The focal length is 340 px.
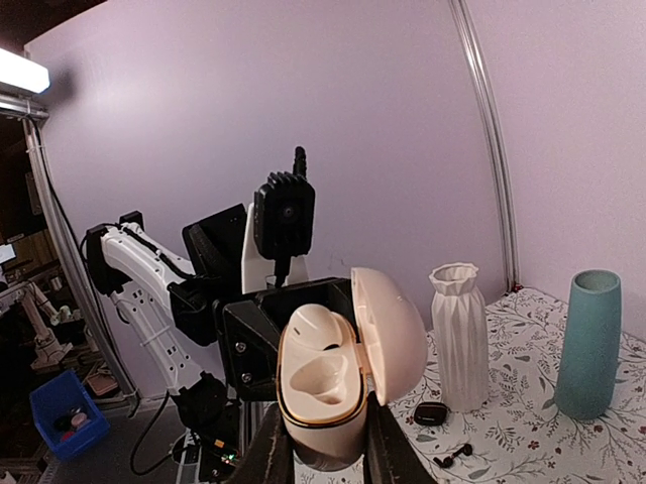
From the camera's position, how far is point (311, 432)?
7.4 centimetres

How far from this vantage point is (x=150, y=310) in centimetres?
48.0

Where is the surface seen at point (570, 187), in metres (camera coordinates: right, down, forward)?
(0.500, -0.108, 0.569)

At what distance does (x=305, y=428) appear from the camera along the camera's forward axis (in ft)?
0.243

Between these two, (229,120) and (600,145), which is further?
(229,120)

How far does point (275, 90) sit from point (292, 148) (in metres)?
0.128

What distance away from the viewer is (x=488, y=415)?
0.456m

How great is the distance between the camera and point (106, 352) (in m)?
0.668

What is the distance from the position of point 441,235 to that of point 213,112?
1.889 ft

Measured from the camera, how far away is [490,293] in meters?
0.847

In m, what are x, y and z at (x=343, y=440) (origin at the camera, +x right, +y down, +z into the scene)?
(0.005, 0.050, 0.076)

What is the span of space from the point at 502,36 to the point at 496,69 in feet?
0.274

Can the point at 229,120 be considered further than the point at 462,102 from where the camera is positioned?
No

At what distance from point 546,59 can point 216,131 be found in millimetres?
680

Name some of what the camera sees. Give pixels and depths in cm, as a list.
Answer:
- cream-white charging case (321, 393): 8.4 cm
- white ribbed vase (459, 333): 44.1 cm

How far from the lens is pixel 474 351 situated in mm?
447

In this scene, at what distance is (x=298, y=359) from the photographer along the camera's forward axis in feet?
0.297

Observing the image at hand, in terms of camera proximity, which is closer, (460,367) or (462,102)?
(460,367)
